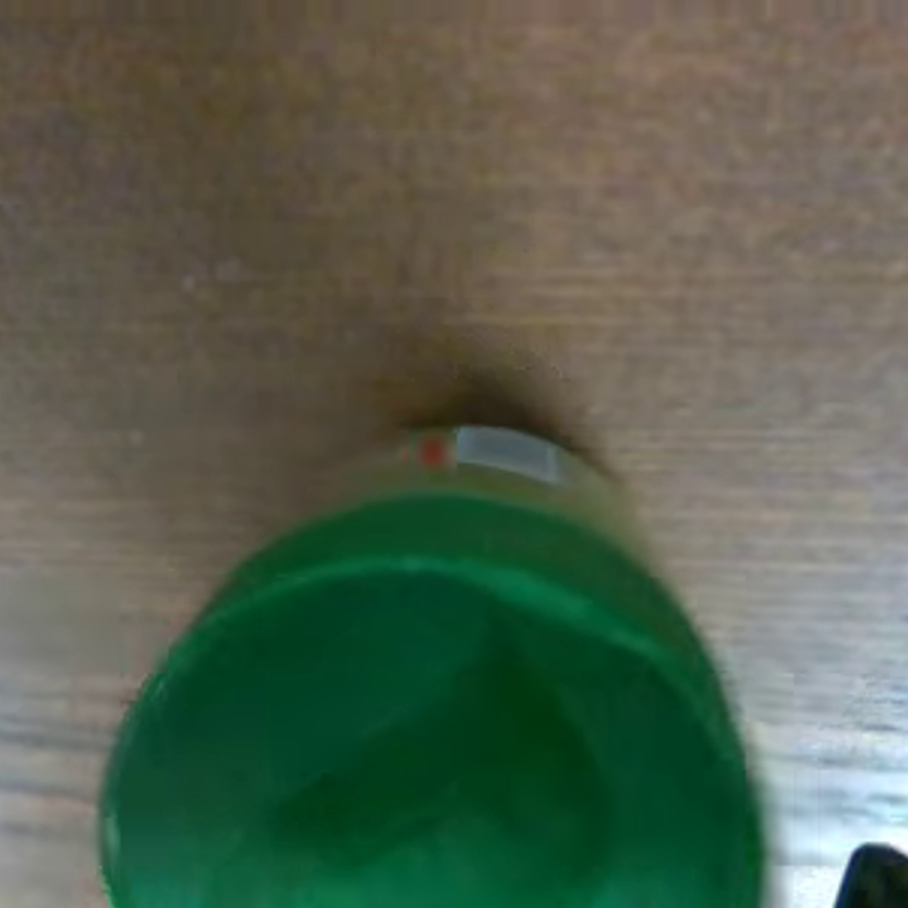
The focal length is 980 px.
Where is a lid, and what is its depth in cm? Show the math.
Pixel: (422, 795)
Edge pixels: (112, 756), (744, 756)
Size in the image = 744 - 112 = 632 px
True size ~ 6.1 cm
Distance from the camera = focal length * true size / size in the image = 980 * 6.1 / 632 = 9.5 cm
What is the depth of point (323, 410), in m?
0.170
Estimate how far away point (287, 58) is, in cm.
15.6
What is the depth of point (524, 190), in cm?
15.6
